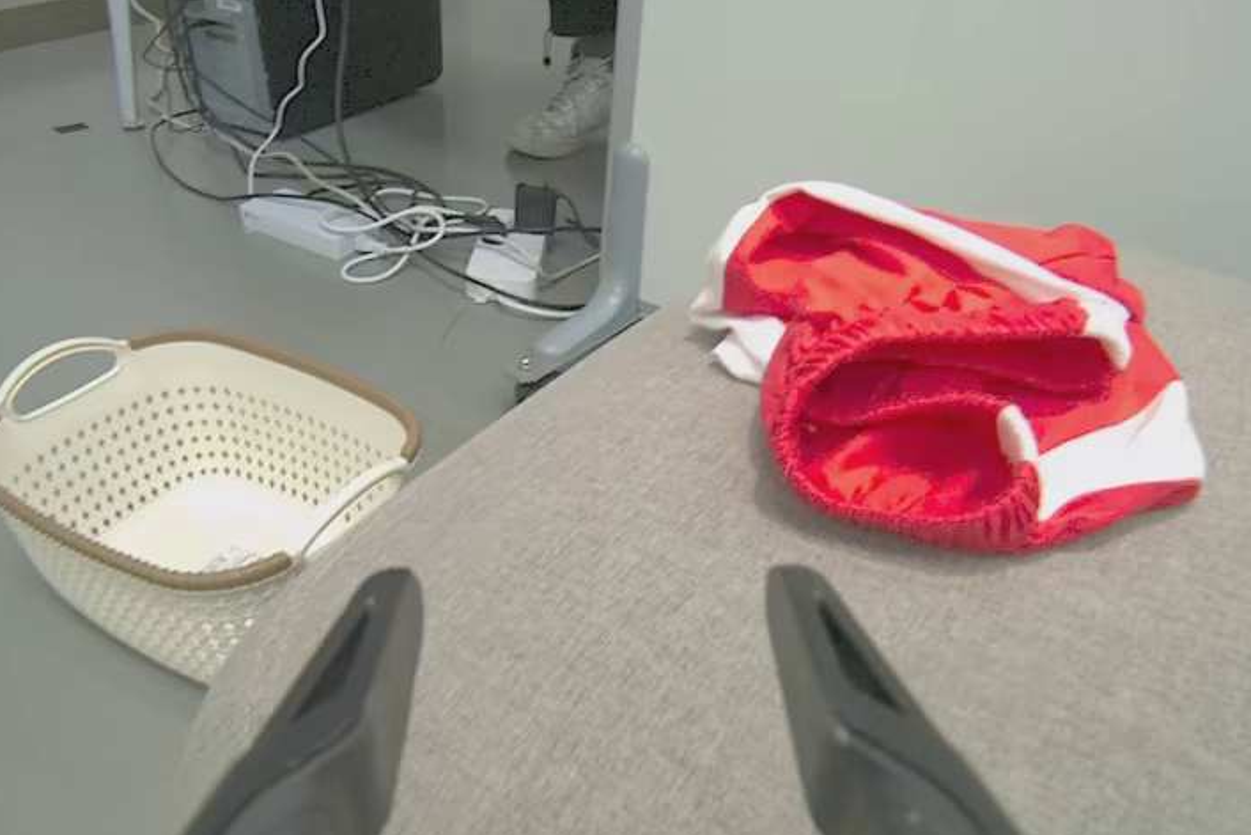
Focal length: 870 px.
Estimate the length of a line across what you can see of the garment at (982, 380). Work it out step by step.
True size ~ 15.3 cm
Opposite edges: (723, 335), (1187, 416)
Apparent size = sqrt((1187 - 723)**2 + (416 - 335)**2) = 471 px
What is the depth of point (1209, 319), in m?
0.356
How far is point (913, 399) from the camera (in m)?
0.257
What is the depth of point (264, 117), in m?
1.368
